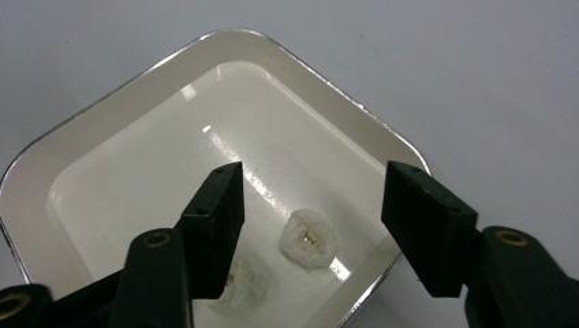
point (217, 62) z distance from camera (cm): 17.7
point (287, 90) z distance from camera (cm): 16.8
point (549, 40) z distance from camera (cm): 18.1
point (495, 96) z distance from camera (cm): 16.4
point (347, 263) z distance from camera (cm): 12.5
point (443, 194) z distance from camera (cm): 7.3
